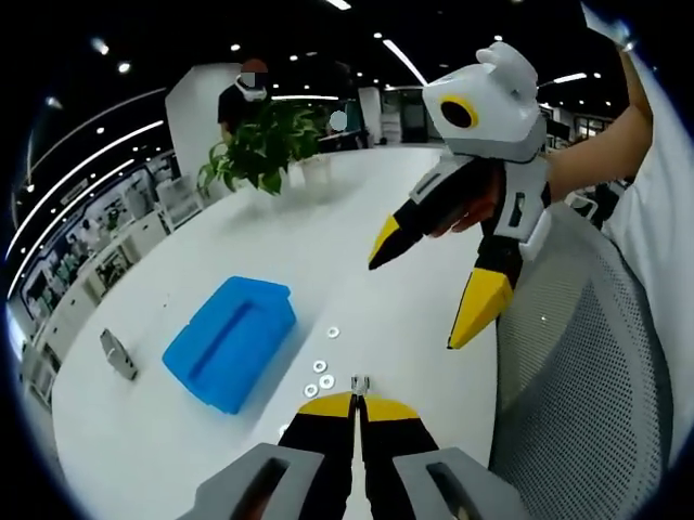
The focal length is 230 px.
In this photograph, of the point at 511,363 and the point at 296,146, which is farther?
the point at 296,146

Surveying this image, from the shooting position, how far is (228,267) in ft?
1.410

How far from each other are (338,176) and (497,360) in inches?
34.38

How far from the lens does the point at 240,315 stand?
31.0 centimetres

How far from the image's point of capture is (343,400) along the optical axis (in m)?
0.096

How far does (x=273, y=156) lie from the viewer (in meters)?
0.518

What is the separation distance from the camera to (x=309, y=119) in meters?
0.576

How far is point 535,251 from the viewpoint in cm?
10.1

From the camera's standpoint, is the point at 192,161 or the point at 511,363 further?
the point at 192,161

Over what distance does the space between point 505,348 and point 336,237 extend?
359 millimetres

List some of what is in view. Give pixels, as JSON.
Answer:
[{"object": "mesh chair", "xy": [586, 358]}]

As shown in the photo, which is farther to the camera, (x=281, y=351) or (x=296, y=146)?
(x=296, y=146)

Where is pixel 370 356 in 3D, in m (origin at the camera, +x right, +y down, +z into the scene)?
(0.012, 0.083, 0.242)

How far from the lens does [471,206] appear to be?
0.547 feet

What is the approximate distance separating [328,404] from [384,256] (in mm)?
129

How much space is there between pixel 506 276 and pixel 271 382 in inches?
9.62

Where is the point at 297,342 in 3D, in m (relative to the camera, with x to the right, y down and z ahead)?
(-0.075, 0.076, 0.267)

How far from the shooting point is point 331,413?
0.269 feet
